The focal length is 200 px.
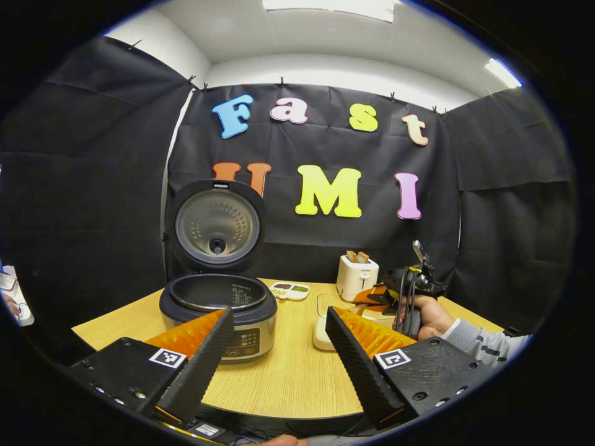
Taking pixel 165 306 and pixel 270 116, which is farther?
pixel 270 116

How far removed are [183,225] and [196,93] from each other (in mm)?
1220

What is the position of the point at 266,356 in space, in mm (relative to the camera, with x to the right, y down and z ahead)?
(-61, 312, 316)

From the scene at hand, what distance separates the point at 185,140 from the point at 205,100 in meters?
0.376

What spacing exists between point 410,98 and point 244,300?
167.3 centimetres

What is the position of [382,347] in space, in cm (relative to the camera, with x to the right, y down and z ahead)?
(4.7, 7.6, 8.0)

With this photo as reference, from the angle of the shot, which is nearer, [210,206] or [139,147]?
[210,206]

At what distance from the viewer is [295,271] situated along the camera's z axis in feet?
3.222

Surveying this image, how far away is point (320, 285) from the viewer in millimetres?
829

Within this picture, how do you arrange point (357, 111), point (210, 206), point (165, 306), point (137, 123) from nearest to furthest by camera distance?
1. point (165, 306)
2. point (210, 206)
3. point (137, 123)
4. point (357, 111)

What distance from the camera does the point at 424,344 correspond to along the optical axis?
6.5cm

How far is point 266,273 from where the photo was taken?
0.973 metres

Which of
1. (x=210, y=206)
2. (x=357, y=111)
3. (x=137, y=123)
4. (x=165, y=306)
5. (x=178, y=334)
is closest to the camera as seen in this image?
(x=178, y=334)

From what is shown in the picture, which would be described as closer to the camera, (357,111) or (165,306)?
(165,306)

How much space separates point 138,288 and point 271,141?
117.8 cm

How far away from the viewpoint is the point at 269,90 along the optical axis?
98.2 cm

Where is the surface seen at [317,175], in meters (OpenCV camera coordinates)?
(0.102, -0.278, 0.996)

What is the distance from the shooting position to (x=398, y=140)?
3.222ft

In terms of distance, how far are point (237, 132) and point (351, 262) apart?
0.958 m

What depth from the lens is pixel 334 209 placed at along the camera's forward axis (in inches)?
39.17

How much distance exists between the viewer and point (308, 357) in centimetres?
32.1

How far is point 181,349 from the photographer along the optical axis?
0.230 feet

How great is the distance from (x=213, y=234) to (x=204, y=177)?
2.250 ft
